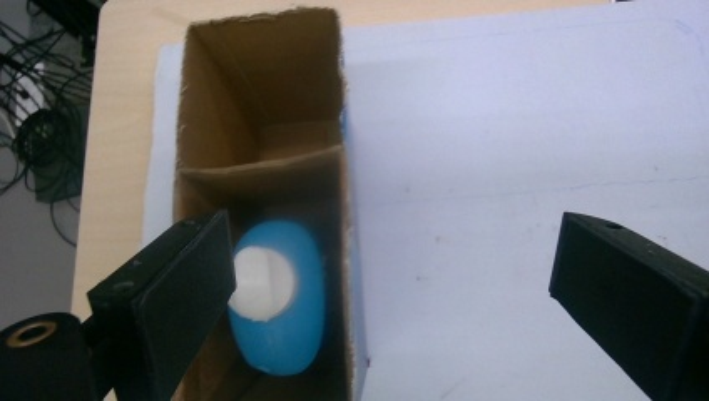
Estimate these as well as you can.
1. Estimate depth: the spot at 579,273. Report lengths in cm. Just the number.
8.8
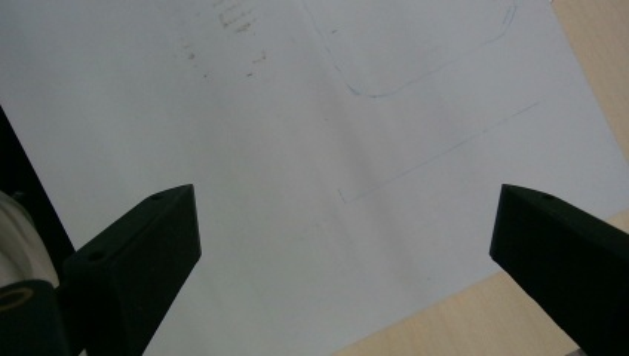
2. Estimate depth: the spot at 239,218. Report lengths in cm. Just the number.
31.2
